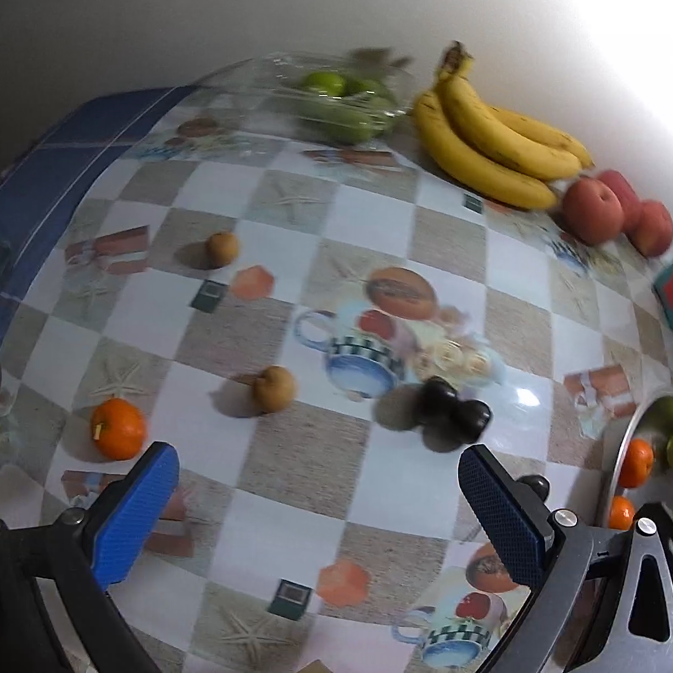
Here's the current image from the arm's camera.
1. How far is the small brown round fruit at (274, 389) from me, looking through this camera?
183 mm
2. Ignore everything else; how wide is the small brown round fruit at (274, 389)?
25 mm
